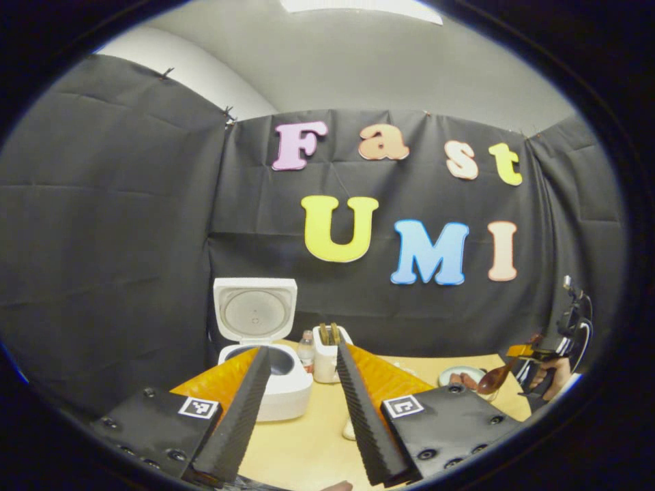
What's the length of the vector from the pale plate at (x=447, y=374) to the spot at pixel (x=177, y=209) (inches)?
59.0 in
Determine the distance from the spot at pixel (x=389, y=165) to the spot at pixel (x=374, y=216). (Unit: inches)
12.2 in
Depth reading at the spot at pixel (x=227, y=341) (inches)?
40.2 in
